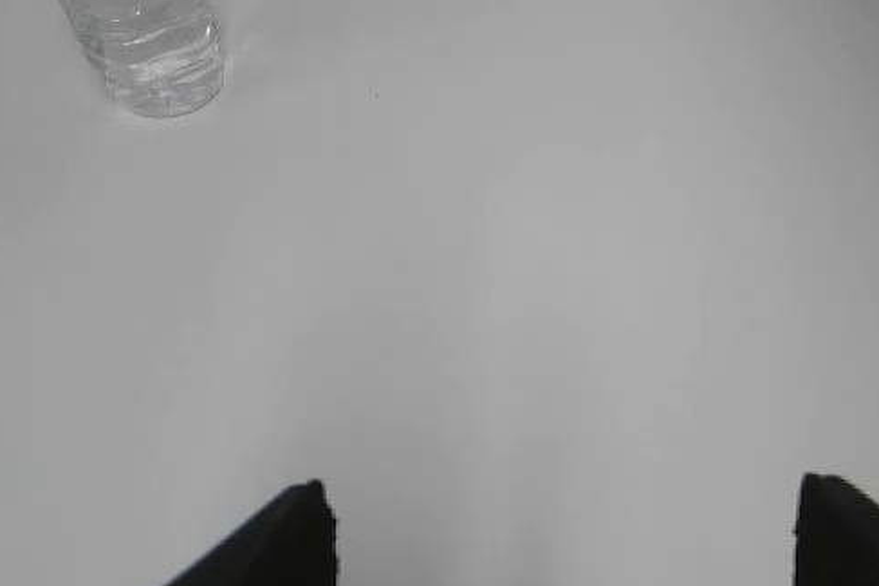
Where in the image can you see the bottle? column 143, row 31
